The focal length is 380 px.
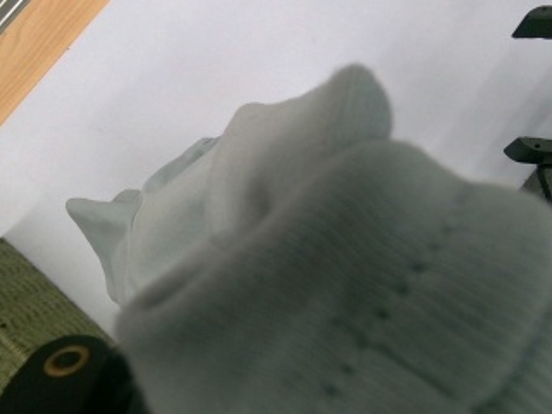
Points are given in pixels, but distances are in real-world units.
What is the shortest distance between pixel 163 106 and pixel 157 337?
0.383 m

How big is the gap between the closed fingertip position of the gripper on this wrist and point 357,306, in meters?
0.053

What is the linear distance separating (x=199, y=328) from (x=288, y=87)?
384mm

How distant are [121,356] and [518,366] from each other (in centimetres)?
6.6

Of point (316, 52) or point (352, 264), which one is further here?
point (316, 52)

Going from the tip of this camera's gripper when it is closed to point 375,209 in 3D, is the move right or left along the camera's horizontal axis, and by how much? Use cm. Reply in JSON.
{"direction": "right", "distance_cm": 1.7}

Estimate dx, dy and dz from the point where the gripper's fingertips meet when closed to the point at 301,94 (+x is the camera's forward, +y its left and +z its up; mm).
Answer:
(303, -27, 132)

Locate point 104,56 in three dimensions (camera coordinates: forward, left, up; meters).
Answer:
(0.411, 0.197, 0.173)

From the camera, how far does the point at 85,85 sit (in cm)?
40.8

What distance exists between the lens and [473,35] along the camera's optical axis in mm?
428

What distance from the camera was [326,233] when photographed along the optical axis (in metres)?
0.066

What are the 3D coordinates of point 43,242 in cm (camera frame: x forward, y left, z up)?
(39.1, 25.6, -3.9)

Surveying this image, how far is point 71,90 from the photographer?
0.406 m

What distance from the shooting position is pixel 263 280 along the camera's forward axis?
0.066 metres

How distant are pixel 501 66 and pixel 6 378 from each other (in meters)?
0.629

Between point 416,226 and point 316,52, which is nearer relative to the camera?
point 416,226

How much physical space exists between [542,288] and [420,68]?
1.362 feet

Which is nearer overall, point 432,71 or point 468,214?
point 468,214

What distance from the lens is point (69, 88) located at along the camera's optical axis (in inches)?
16.00

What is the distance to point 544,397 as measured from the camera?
0.056 m

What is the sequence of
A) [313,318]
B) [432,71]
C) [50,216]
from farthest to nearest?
[432,71] > [50,216] > [313,318]

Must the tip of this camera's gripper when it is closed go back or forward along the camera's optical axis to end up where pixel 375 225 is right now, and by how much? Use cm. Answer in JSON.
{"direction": "back", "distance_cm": 4.8}

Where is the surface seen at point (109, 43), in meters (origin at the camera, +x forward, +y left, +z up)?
(0.413, 0.191, 0.187)

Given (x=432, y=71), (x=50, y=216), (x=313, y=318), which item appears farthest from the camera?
(x=432, y=71)

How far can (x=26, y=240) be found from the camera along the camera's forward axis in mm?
391

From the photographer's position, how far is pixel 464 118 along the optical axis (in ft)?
1.378

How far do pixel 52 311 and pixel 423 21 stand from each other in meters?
0.496
